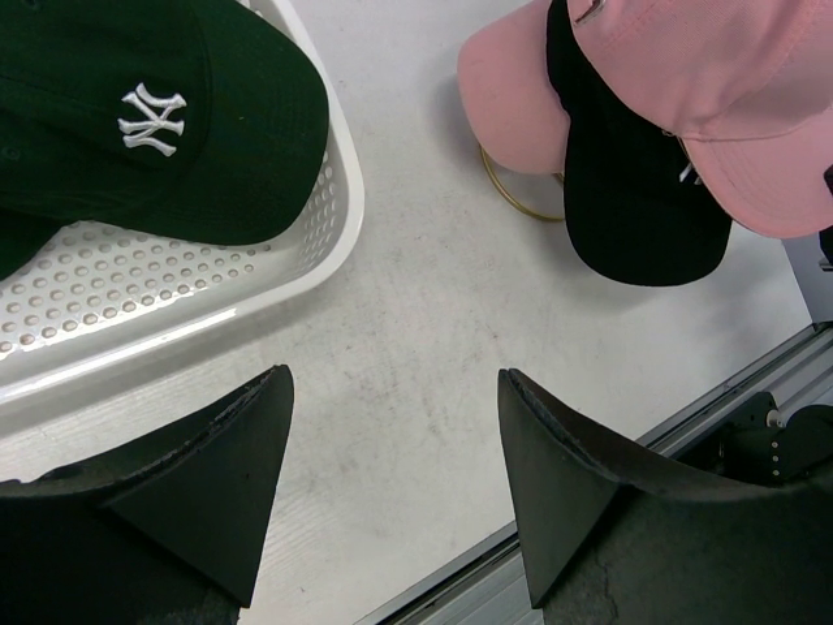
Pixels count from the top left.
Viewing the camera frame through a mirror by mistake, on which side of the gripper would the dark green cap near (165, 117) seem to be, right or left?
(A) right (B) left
A
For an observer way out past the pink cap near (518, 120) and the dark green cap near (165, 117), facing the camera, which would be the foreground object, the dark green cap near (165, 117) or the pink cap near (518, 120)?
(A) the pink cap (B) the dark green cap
A
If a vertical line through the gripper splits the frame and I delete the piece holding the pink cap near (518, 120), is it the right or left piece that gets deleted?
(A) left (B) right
B
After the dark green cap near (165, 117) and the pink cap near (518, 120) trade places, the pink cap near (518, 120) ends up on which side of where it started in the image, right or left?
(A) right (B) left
B
